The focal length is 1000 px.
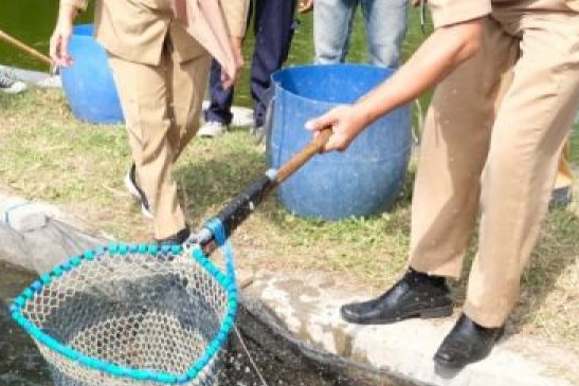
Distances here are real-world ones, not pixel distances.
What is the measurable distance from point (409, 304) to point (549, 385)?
49 cm

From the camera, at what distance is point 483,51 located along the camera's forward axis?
9.11 feet

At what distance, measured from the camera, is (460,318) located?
9.27ft

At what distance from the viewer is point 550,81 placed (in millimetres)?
2578

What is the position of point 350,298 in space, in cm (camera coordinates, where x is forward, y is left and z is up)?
(319, -19, -33)

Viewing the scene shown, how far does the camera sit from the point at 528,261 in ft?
10.3

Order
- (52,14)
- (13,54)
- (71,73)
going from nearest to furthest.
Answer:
(71,73), (13,54), (52,14)

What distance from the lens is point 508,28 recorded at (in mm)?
2745

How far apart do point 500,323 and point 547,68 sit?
2.34 feet

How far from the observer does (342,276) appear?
3325mm

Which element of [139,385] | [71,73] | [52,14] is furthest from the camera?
[52,14]

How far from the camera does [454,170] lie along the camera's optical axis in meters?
2.89

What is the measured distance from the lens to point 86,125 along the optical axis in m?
4.84

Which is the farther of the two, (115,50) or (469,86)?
(115,50)

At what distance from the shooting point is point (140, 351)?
2.78 metres

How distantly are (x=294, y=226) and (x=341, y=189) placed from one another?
0.23 m

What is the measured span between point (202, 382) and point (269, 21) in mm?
2738

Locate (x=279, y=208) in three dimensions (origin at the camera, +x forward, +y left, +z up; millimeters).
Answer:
(3808, 38, -59)

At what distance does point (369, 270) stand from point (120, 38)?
116 centimetres

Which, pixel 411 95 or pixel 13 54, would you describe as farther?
pixel 13 54

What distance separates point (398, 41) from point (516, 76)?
1.65 meters

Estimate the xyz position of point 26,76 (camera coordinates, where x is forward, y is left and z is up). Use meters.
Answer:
(5.79, 1.55, 0.69)

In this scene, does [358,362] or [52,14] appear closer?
[358,362]
